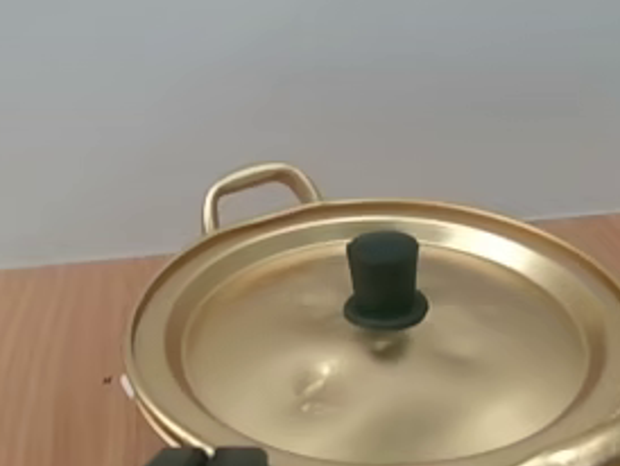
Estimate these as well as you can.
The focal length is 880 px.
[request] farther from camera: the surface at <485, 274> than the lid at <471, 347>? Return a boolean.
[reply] True
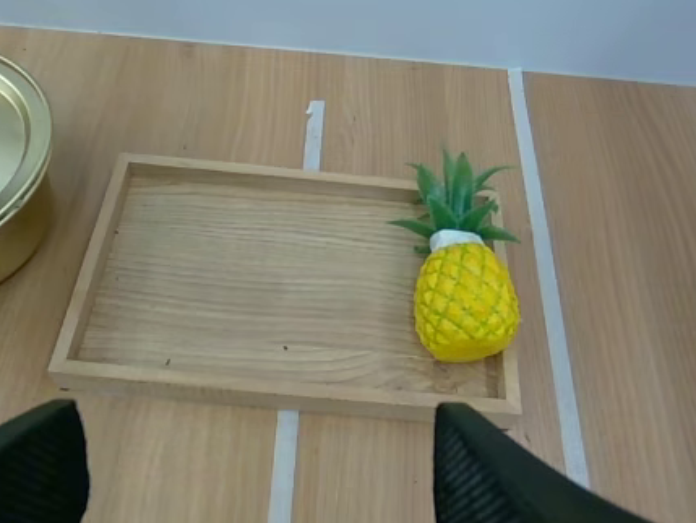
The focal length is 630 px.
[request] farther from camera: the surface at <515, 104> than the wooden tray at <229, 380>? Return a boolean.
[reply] True
